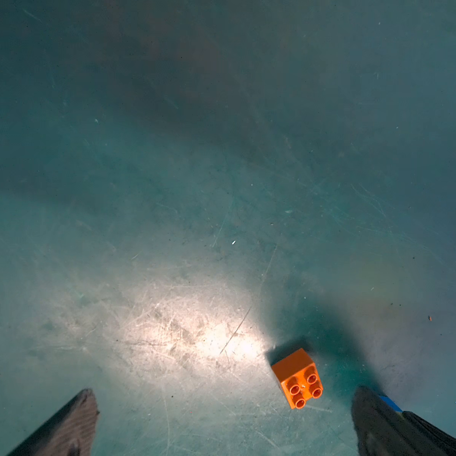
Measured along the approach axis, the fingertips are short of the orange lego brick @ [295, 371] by 0.076 m.
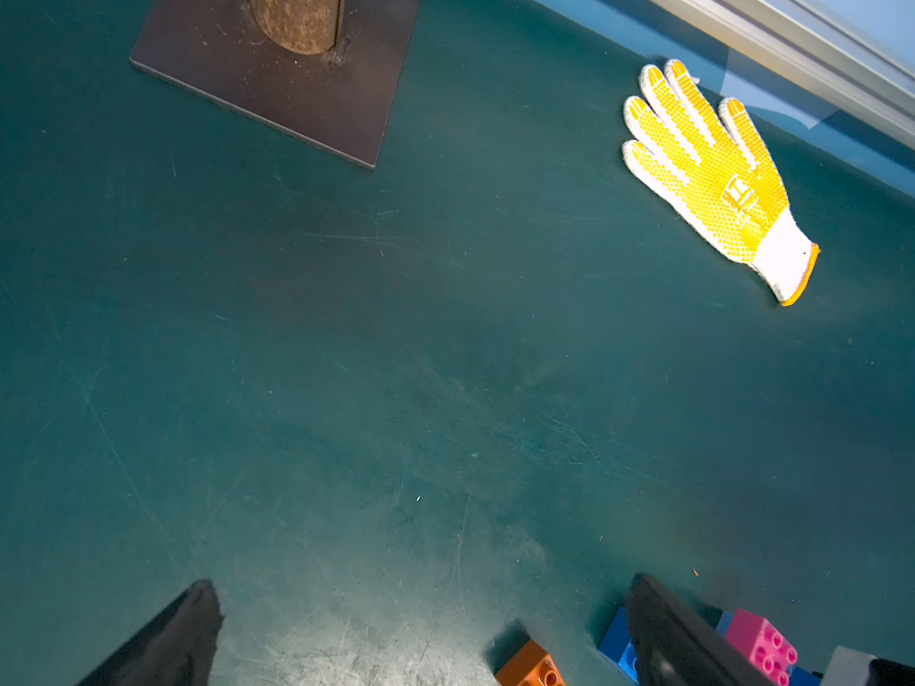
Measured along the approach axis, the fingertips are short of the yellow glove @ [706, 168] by 0.314 m.
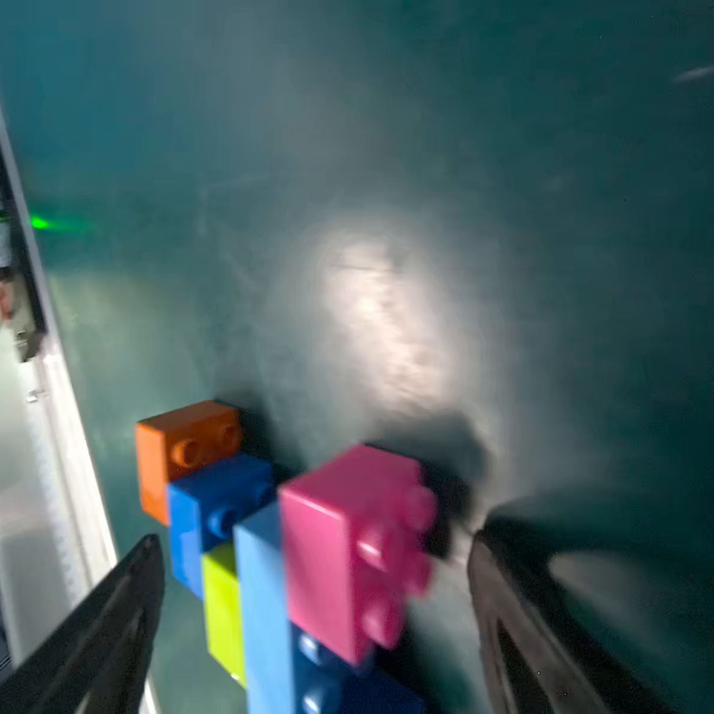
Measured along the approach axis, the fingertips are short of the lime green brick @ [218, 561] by 0.015 m.
